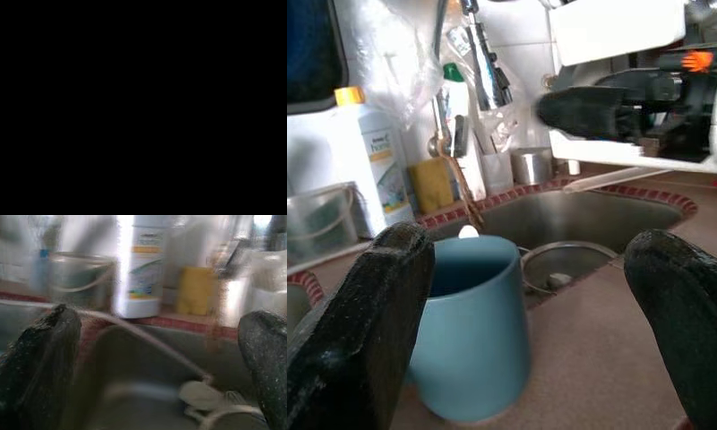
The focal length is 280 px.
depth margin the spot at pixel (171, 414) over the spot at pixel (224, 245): 9 centimeters
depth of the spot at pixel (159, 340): 51 centimeters
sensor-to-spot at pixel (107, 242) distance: 54 centimeters
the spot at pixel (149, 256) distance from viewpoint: 45 centimeters
